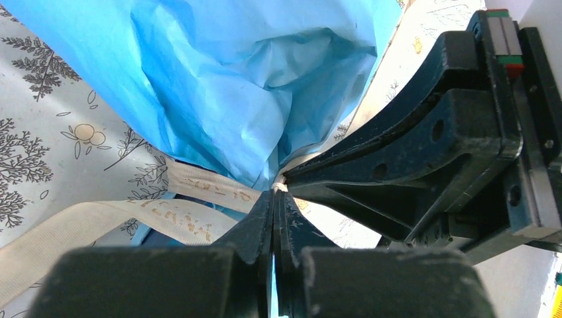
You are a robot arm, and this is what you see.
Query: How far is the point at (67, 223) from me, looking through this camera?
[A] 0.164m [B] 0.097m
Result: [A] 0.164m
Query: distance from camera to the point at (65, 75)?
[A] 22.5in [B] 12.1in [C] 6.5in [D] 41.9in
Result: [C] 6.5in
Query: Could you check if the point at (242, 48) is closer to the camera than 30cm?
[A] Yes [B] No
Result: [A] Yes
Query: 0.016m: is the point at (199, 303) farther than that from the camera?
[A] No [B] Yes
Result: [B] Yes
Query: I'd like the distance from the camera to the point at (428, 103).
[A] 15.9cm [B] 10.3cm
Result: [B] 10.3cm
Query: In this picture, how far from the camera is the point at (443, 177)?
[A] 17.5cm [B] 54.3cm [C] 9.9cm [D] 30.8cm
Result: [C] 9.9cm
